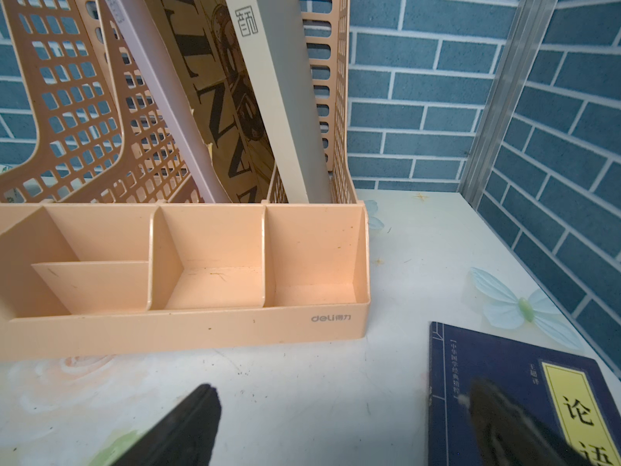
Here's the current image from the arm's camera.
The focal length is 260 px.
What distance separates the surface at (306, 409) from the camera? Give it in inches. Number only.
7.3

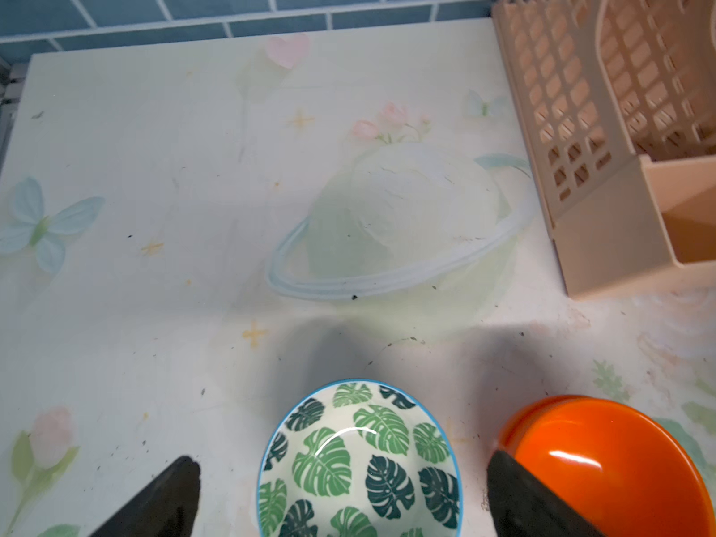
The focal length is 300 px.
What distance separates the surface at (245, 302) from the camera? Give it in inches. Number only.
10.7

